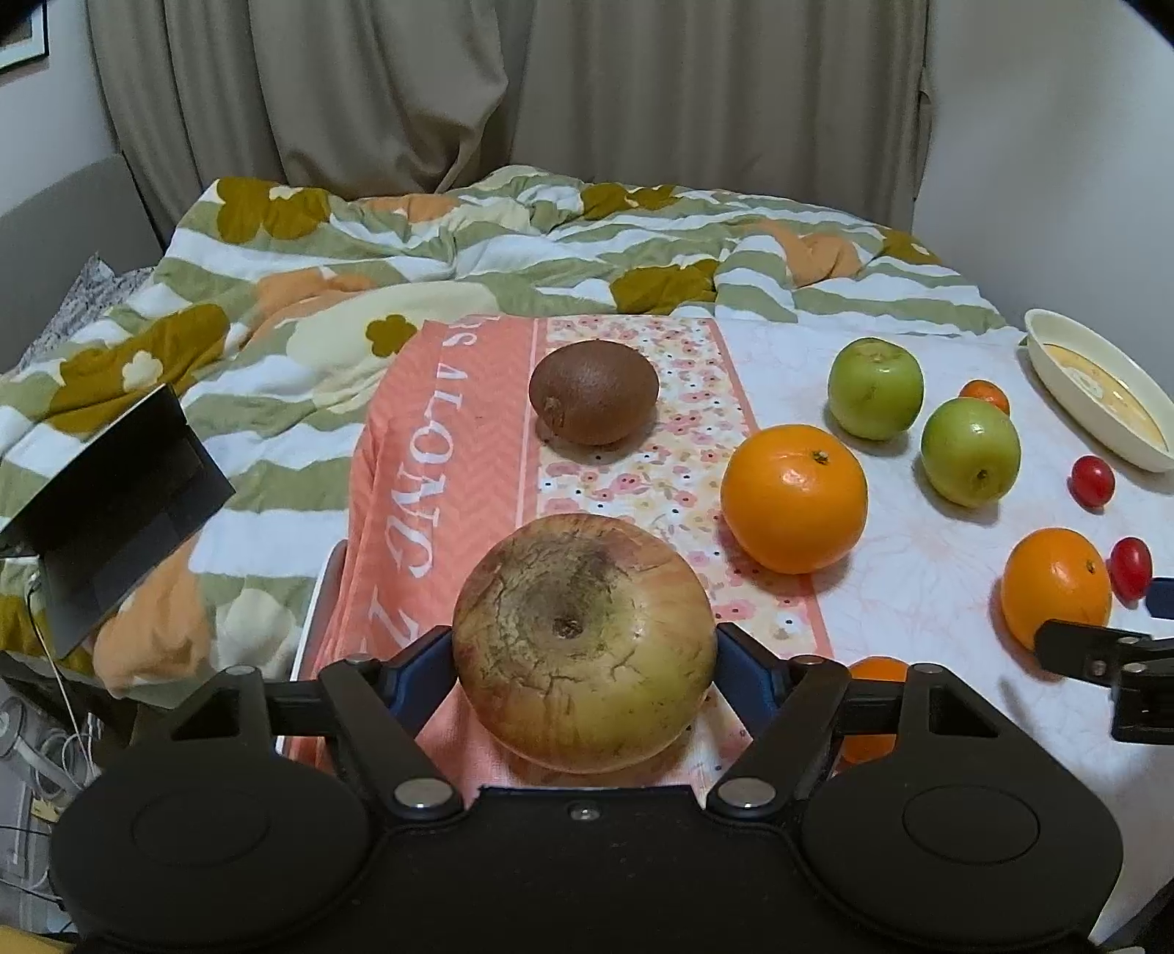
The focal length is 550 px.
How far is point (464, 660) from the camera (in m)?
0.13
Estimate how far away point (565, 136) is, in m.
1.14
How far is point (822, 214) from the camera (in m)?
1.06
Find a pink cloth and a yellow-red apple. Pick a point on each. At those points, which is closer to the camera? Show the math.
Pink cloth: at (439, 470), depth ≈ 23.8 cm
Yellow-red apple: at (582, 643), depth ≈ 12.1 cm
Depths: 12.1 < 23.8
Closer: yellow-red apple
